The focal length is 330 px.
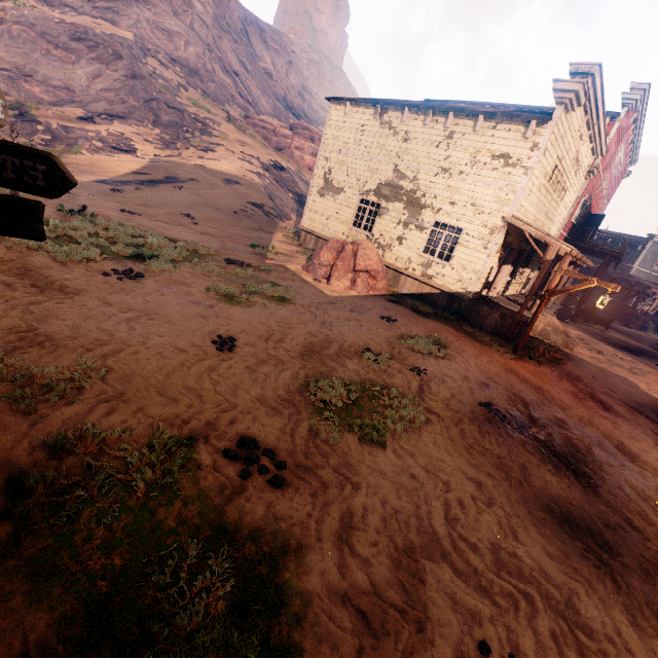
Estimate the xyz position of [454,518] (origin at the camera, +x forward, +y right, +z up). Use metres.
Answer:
(3.98, 1.52, -2.30)

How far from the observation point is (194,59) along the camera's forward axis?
3912 cm

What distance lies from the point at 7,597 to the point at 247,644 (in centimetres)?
162

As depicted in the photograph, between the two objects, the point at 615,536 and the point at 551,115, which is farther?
the point at 551,115

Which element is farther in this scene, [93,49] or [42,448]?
[93,49]

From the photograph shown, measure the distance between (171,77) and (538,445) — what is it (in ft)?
142

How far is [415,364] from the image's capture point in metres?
7.98

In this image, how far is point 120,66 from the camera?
2977 centimetres

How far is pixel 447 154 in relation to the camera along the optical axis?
41.8ft

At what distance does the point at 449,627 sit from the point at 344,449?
6.87 ft

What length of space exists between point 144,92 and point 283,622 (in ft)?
128

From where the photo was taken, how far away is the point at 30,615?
2.15m

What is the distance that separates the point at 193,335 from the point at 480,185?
1140cm

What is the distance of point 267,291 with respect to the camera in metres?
9.53

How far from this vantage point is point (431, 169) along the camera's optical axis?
520 inches

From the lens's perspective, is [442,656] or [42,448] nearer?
[442,656]

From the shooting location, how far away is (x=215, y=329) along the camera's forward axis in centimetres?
670

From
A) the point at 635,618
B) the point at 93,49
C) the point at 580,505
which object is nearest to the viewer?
the point at 635,618

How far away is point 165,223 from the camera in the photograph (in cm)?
1364

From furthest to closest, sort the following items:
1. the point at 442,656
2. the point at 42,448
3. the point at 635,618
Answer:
1. the point at 635,618
2. the point at 42,448
3. the point at 442,656

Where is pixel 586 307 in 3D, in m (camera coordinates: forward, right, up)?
(25.38, 19.86, 1.63)

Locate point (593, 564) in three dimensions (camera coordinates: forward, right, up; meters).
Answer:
(3.94, 3.17, -2.82)

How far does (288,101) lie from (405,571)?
70.0 meters
